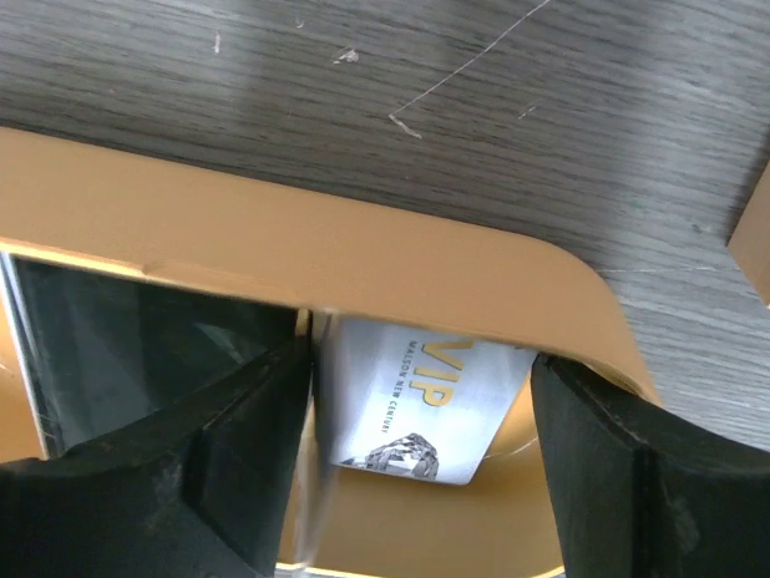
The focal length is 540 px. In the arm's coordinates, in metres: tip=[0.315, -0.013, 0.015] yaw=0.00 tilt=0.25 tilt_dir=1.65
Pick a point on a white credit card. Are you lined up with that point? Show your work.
White credit card: at (419, 385)
Spot straight below the gripper: (418, 351)
Offset right in the image ≈ 0.001 m
Offset up in the image ≈ 0.004 m
Image right, in the arm's axes = (cos(yaw), sin(yaw)) = (cos(0.00), sin(0.00)) = (1.000, 0.000)
Image up, in the arm's axes = (-sin(yaw), cos(yaw)) = (0.000, 1.000)
Move = offset right × image right + offset up × image up = 0.001 × (1.000, 0.000) + 0.004 × (0.000, 1.000) = (0.001, 0.004) m
Target = tip + move = (0.315, -0.013) + (0.001, 0.004) = (0.316, -0.009) m
Distance to move = √(0.001² + 0.004²) = 0.004 m
Lined up (within 0.02 m)? 0.004 < 0.02, so yes
